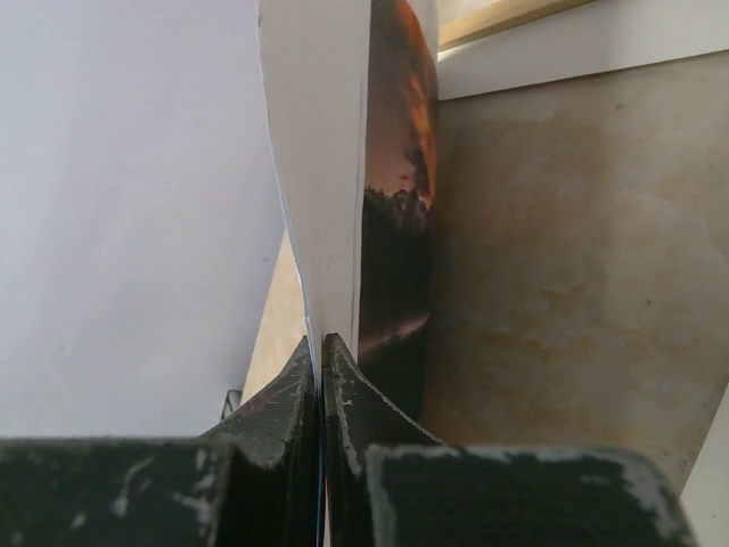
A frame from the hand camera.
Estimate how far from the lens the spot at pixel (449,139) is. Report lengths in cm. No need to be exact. Maybe 35 centimeters.
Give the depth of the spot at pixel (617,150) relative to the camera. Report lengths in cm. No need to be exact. Maybe 23 centimeters.
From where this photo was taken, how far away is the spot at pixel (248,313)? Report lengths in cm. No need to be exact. Estimated at 72 centimeters.
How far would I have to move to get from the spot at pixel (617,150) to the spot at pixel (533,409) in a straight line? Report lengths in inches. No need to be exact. They're about 5 inches apart.
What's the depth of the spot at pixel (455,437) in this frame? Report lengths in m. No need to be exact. Maybe 0.29 meters.
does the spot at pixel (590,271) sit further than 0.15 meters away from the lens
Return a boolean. true
